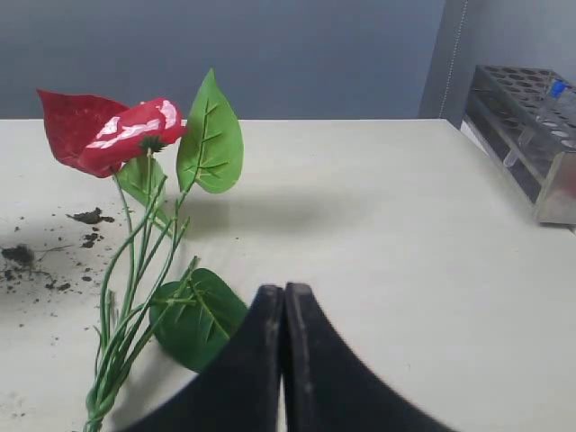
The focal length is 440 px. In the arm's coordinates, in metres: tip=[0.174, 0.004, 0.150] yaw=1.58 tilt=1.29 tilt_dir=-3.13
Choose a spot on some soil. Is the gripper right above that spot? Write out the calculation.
Soil: at (91, 218)
Going straight down, the gripper lands: below the picture
Offset right in the picture: about -0.198 m
Offset up in the picture: about 0.291 m
Picture right, in the arm's axes = (cos(yaw), sin(yaw)) = (cos(1.58), sin(1.58)) = (-0.009, 1.000)
Picture up, in the arm's axes = (-sin(yaw), cos(yaw)) = (-1.000, -0.009)
Move = offset right * picture right + offset up * picture up = -0.198 * (-0.009, 1.000) + 0.291 * (-1.000, -0.009) = (-0.289, -0.201) m
New position = tip + move = (0.174, 0.004) + (-0.289, -0.201) = (-0.115, -0.197) m
Distance to move = sqrt((-0.289)^2 + (-0.201)^2) = 0.352 m
Lined up (within 0.02 m)? 0.352 >= 0.02, so no
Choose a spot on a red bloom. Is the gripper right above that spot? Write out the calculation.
Red bloom: at (94, 134)
Going straight down, the gripper lands: below the picture
Offset right in the picture: about -0.187 m
Offset up in the picture: about 0.322 m
Picture right, in the arm's axes = (cos(yaw), sin(yaw)) = (cos(1.58), sin(1.58)) = (-0.009, 1.000)
Picture up, in the arm's axes = (-sin(yaw), cos(yaw)) = (-1.000, -0.009)
Move = offset right * picture right + offset up * picture up = -0.187 * (-0.009, 1.000) + 0.322 * (-1.000, -0.009) = (-0.320, -0.190) m
New position = tip + move = (0.174, 0.004) + (-0.320, -0.190) = (-0.146, -0.186) m
Distance to move = sqrt((-0.320)^2 + (-0.190)^2) = 0.372 m
Lined up (within 0.02 m)? 0.372 >= 0.02, so no
